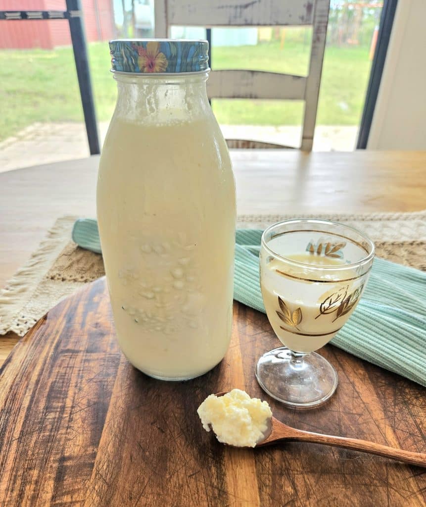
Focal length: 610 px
(1) Tell me if the glass milk bottle would slide into a 5.2 centimetres opening without touching the sides. True or false?
Solution: False.
(2) How wide is the gold leaf patterned glass, so I know how far to open the claw? Give it in cm.
Solution: 6.1 centimetres.
(3) Along the viewing direction, how far away is the glass foot base? Give it in cm.
Solution: 41.5 centimetres.
(4) I need the length of the gold leaf patterned glass. Give it in cm.
Solution: 12.2 centimetres.
(5) What's the overall length of the floral patterned bottle lid? Give it in cm.
Solution: 5.1 centimetres.
(6) Compare the depth of the gold leaf patterned glass and the floral patterned bottle lid; which is closer to the camera?
Solution: The floral patterned bottle lid.
